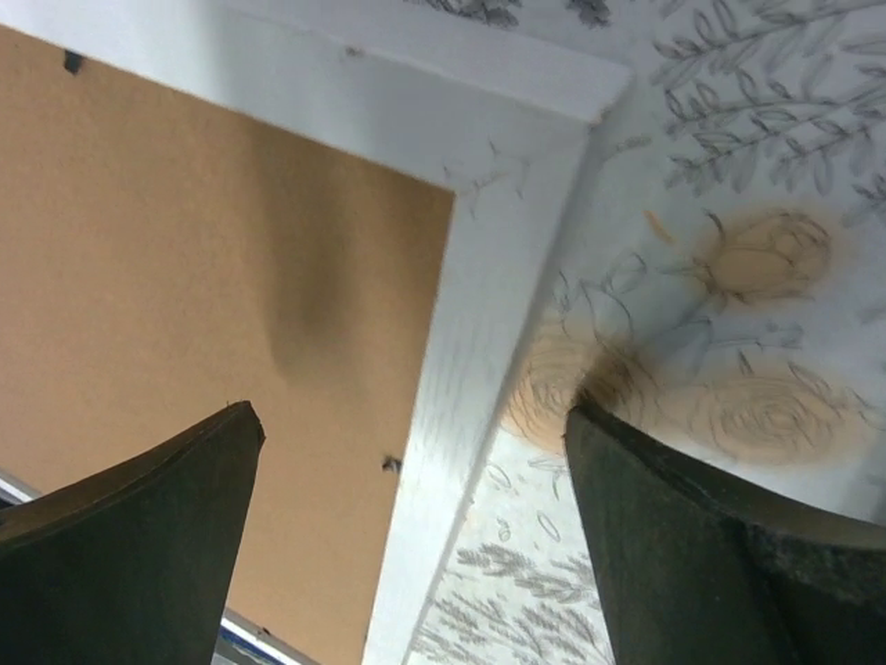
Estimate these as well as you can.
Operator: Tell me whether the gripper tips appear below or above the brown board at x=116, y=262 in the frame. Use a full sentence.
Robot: The gripper tips appear below the brown board at x=116, y=262 in the frame.
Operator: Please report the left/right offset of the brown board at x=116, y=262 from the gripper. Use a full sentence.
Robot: The sideways correction needed to align the end effector with the brown board at x=116, y=262 is 8.9 cm left.
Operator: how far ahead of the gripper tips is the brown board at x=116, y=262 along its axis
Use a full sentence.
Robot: The approach depth from the fingertips to the brown board at x=116, y=262 is about 5.1 cm.
